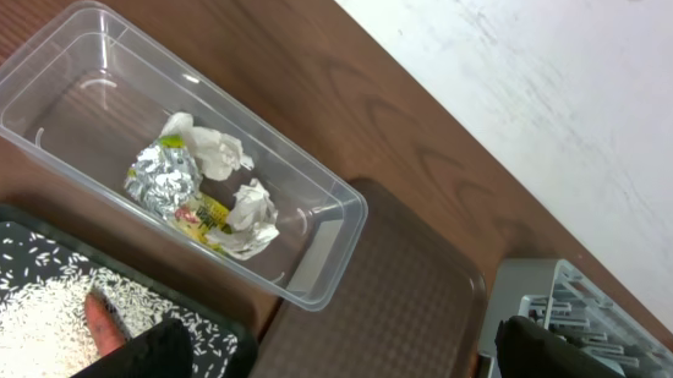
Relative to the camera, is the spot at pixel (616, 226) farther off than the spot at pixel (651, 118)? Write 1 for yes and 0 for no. 1
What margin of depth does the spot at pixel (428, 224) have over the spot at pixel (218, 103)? 21.4 centimeters.
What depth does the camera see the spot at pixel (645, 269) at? 77.9 centimeters.
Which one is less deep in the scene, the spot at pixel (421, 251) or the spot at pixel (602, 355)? The spot at pixel (421, 251).
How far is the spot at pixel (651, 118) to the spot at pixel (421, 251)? 35.4 centimeters.
